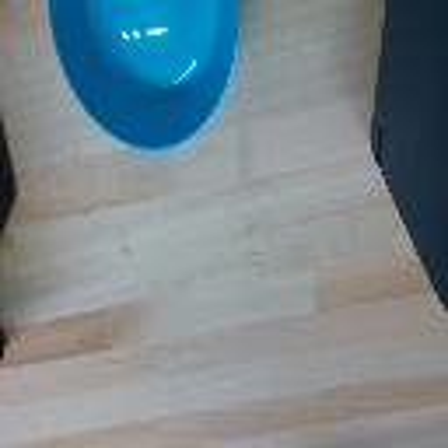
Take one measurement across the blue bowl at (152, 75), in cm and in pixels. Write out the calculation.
Actual size ≈ 11.1 cm
Edges: (68, 75), (229, 75)
Size in pixels = 229 - 68 = 161 px
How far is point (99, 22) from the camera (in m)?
0.32
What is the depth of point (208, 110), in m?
0.31
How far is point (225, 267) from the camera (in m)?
0.38
